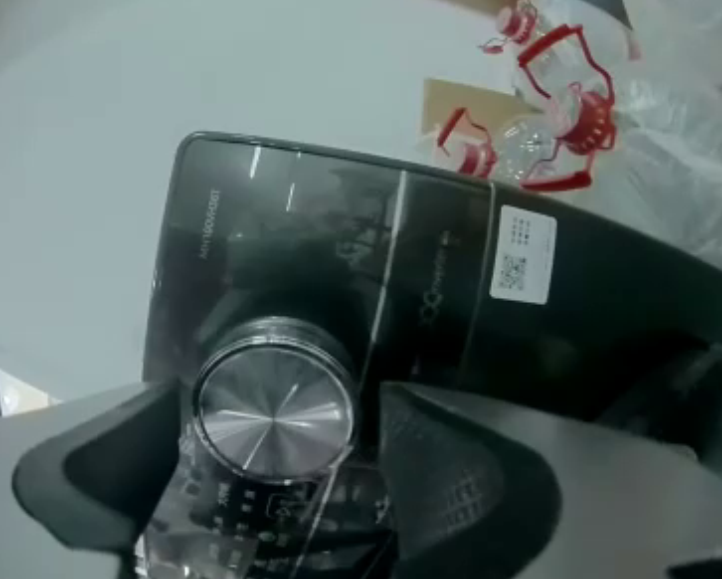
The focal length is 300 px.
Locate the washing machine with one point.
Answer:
(285, 217)

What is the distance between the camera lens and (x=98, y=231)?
0.74 metres

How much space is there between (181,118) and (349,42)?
0.61 meters

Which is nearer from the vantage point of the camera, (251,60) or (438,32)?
(251,60)

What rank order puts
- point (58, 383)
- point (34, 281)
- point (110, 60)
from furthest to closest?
point (58, 383), point (34, 281), point (110, 60)

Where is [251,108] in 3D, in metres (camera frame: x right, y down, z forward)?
(-0.315, -0.559, 0.776)

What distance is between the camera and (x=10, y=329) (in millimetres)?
719

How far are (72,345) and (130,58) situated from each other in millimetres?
1103

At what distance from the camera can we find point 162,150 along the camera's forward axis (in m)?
0.73

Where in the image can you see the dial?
(269, 408)

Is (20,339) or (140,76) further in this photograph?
(20,339)

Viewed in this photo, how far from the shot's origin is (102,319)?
810mm

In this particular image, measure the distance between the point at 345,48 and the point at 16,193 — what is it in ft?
4.44

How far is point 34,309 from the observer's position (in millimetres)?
733

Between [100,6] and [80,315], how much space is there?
4.011ft

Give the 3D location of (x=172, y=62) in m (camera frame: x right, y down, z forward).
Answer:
(-0.582, -0.741, 0.671)

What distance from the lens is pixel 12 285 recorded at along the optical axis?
68.6 cm

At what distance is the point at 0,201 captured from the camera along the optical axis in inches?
23.43

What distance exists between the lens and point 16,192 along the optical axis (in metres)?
0.61
